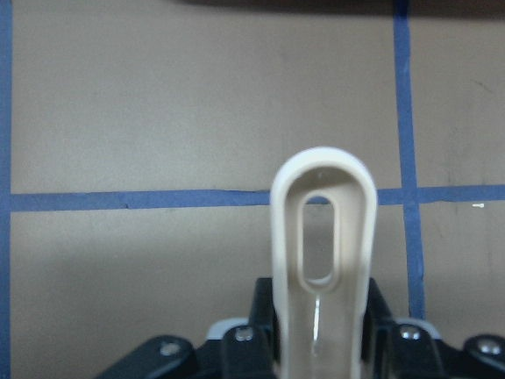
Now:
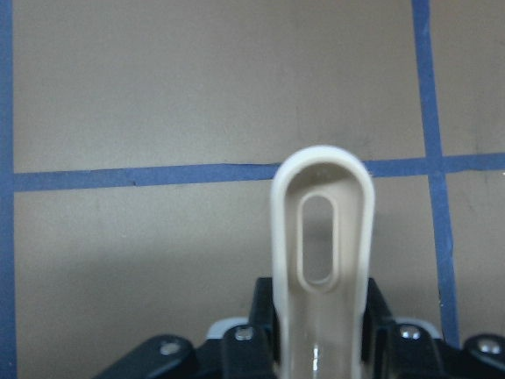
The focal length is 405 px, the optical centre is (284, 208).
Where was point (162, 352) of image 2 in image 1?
on the gripper
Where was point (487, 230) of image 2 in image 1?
[455, 257]
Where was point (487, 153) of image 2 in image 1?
[458, 185]
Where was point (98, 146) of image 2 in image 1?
[93, 170]
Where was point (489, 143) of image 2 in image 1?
[461, 176]
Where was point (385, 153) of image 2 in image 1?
hidden
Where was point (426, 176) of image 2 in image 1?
[401, 206]
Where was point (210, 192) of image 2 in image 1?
[199, 216]
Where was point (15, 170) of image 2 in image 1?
[12, 191]
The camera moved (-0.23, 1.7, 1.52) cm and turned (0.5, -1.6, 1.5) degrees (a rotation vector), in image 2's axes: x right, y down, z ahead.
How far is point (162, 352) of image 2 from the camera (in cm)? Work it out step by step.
Match in image 1: it moves with the camera, so can't triangulate
Depth by eye ~ 10.1 cm
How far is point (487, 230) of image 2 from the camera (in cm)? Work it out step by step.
Match in image 1: (455, 257)
Lens distortion: small
Without the rotation = (455, 257) rotated by (-0.5, 1.6, -1.5) degrees = (470, 257)
Shift in y = 257 - 230 = 27 px
Pixels from centre = 257 - 208 = 49 px
Depth = (focal length * move down - pixels from centre * move ahead) / shift = (405 * 1.7 - 49 * 1.52) / 27 = (688.5 - 74.48) / 27 = 614.02 / 27 = 22.7 cm
